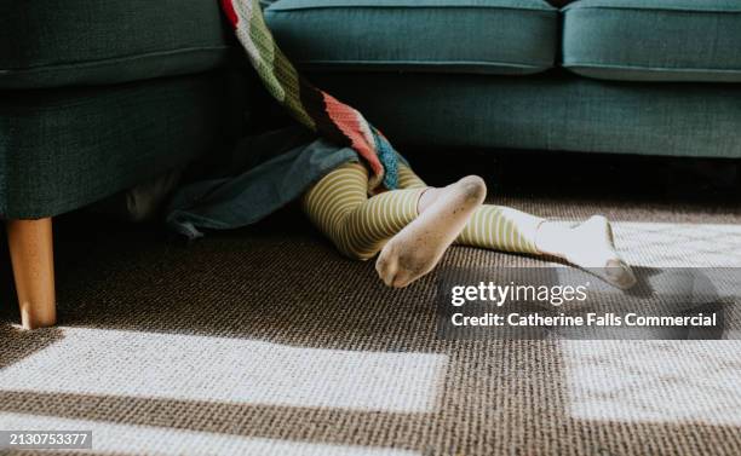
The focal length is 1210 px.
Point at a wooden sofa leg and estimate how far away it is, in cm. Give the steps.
Position in the image: (33, 270)
Edges: (28, 220), (40, 327)
Span in the image = sqrt((40 - 28)**2 + (327 - 220)**2) = 108 px
Physical span ~ 14.5 cm
Depth = focal length * physical span / span in the image = 1210 * 14.5 / 108 = 162.5 cm
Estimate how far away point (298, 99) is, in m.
2.104
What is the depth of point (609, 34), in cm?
222.7
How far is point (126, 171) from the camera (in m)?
1.795
